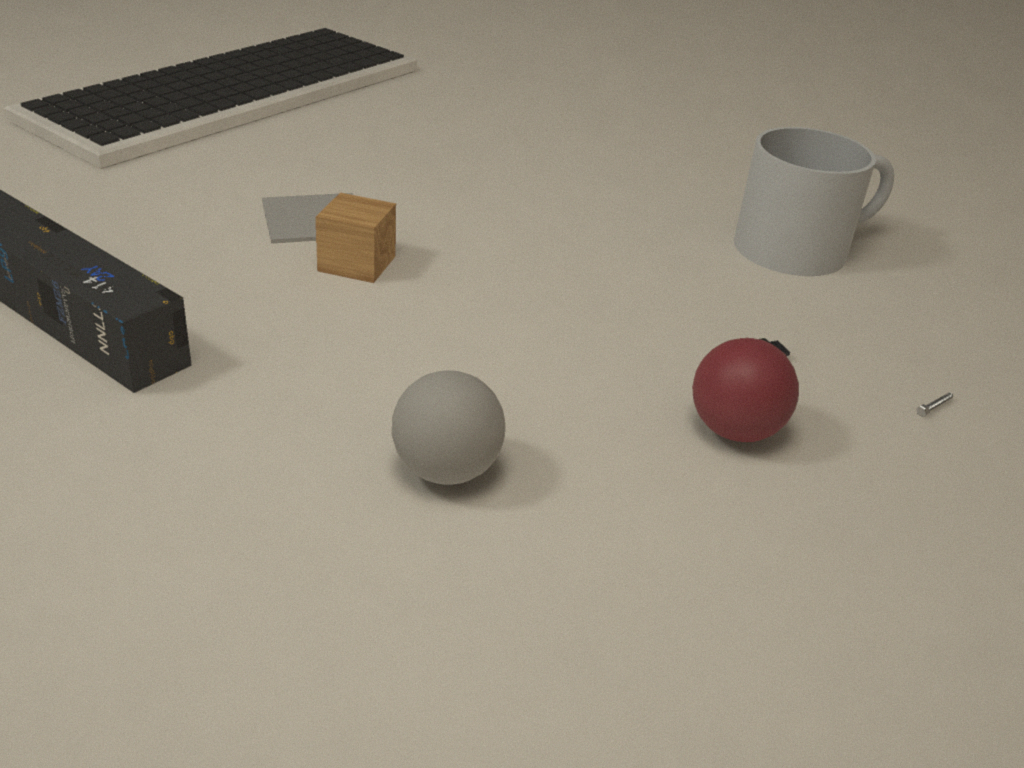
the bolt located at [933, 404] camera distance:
23.7 inches
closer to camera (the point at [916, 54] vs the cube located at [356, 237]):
the cube located at [356, 237]
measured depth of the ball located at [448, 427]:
19.0 inches
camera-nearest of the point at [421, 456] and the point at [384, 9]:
the point at [421, 456]
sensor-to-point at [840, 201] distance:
27.6 inches
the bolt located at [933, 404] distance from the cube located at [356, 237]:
14.5 inches
